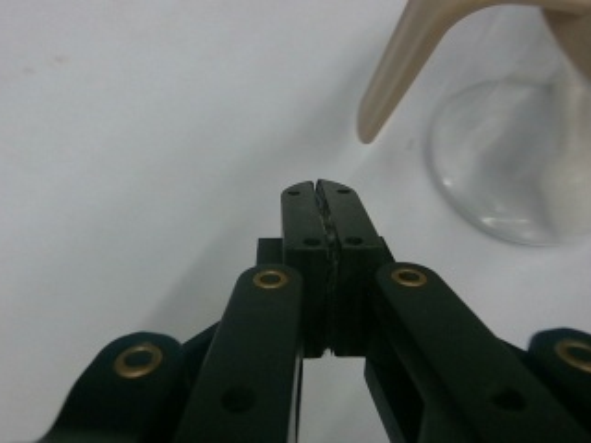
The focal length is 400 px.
Operator: Work out how much farther pixel <277, 104> lies from the camera than pixel <584, 347> does. (Unit: mm)
Robot: 110
Operator: Given pixel <205, 126> and pixel <313, 281>, return the one farther from the camera.
Robot: pixel <205, 126>
Operator: How far off is pixel <407, 71> from whoever took this picture, in mm?
Robot: 119
Operator: Could you work out the distance between pixel <584, 347> and pixel <15, 357>, in mm?
Robot: 160
Operator: What's the depth to pixel <351, 93>, in mm?
Robot: 175
